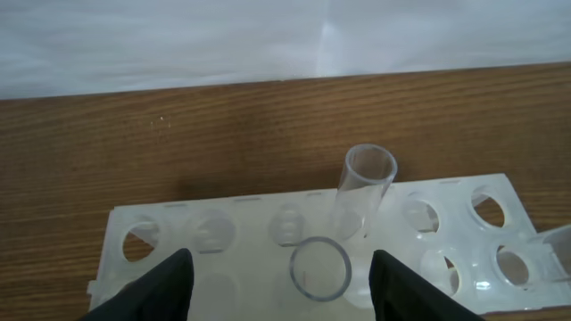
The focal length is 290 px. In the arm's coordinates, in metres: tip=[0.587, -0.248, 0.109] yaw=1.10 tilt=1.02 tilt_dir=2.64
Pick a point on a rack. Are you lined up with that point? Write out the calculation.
Rack: pixel (251, 259)
Going straight down, the gripper lands at: (280, 277)
Gap right in the picture: about -0.012 m
Gap up in the picture: about 0.006 m
Picture right, in the arm's axes = (cos(yaw), sin(yaw)) = (cos(1.10), sin(1.10)) = (0.454, 0.891)
Picture up, in the arm's axes = (-sin(yaw), cos(yaw)) = (-0.891, 0.454)
Move = gap right * picture right + gap up * picture up = -0.012 * (0.454, 0.891) + 0.006 * (-0.891, 0.454) = (-0.011, -0.008) m
New position = tip + move = (0.587, -0.248) + (-0.011, -0.008) = (0.576, -0.256) m
Distance to move = sqrt((-0.011)^2 + (-0.008)^2) = 0.014 m
Lined up (within 0.02 m)? 0.014 < 0.02, so yes
